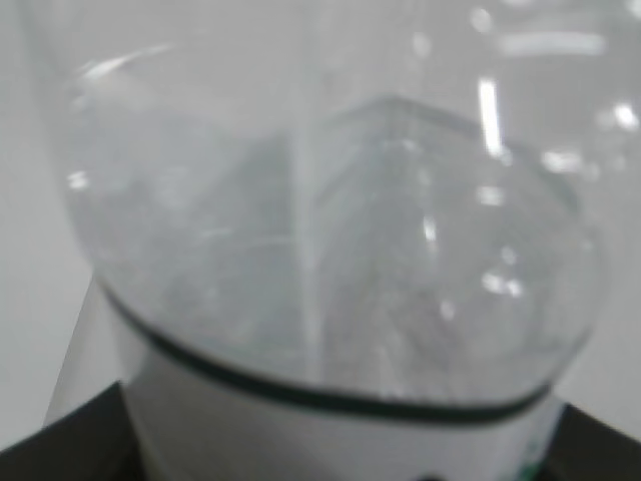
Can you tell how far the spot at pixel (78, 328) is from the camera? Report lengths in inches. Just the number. 17.5
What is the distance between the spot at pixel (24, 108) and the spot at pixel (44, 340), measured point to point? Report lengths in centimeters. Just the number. 18.5
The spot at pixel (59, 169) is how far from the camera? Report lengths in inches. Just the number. 15.9
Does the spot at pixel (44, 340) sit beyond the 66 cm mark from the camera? No
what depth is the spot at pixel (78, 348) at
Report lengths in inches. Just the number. 17.3
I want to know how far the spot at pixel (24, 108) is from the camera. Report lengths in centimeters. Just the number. 37.0
